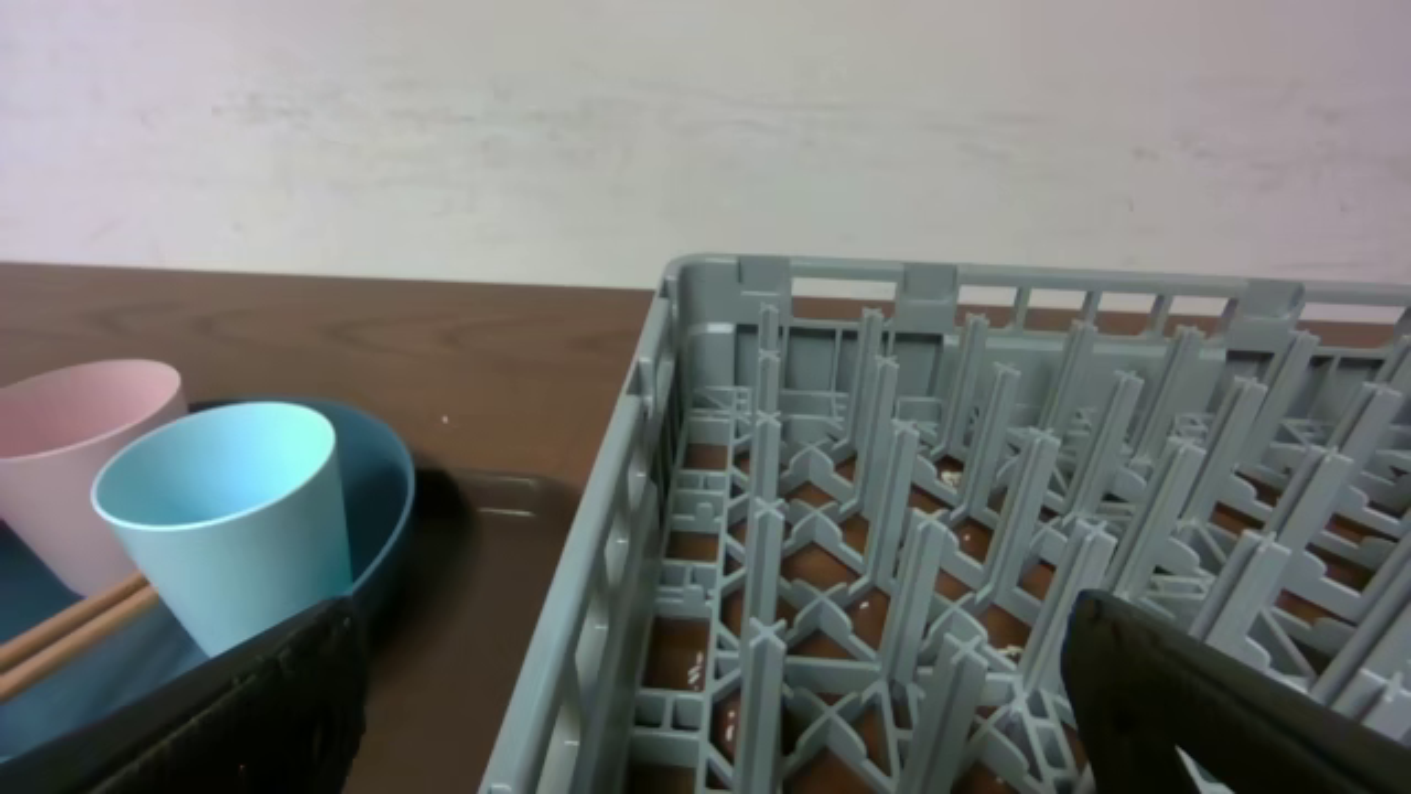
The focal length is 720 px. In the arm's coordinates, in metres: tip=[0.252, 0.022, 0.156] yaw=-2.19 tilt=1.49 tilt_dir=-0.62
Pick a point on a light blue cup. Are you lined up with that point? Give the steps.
Light blue cup: at (217, 495)
Going straight down, the gripper lands: below the image
Gap right in the image ≈ -0.195 m
Gap up in the image ≈ 0.160 m
Image right, in the arm's axes = (cos(yaw), sin(yaw)) = (cos(-2.19), sin(-2.19)) = (-0.580, -0.814)
Image up, in the arm's axes = (-sin(yaw), cos(yaw)) = (0.814, -0.580)
Move = gap right × image right + gap up × image up = -0.195 × (-0.580, -0.814) + 0.160 × (0.814, -0.580) = (0.243, 0.066) m
Target = tip + move = (0.252, 0.022) + (0.243, 0.066) = (0.495, 0.088) m
Length of the move = √(0.243² + 0.066²) = 0.252 m
Lined up (within 0.02 m)? 0.252 ≥ 0.02, so no
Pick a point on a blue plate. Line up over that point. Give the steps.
Blue plate: at (148, 651)
Going straight down, the gripper lands: below the image
Gap right in the image ≈ -0.224 m
Gap up in the image ≈ 0.129 m
Image right, in the arm's axes = (cos(yaw), sin(yaw)) = (cos(-2.19), sin(-2.19)) = (-0.580, -0.814)
Image up, in the arm's axes = (-sin(yaw), cos(yaw)) = (0.814, -0.580)
Move = gap right × image right + gap up × image up = -0.224 × (-0.580, -0.814) + 0.129 × (0.814, -0.580) = (0.235, 0.108) m
Target = tip + move = (0.252, 0.022) + (0.235, 0.108) = (0.487, 0.130) m
Length of the move = √(0.235² + 0.108²) = 0.259 m
Lined up to begin with (within 0.02 m)? 0.259 ≥ 0.02, so no
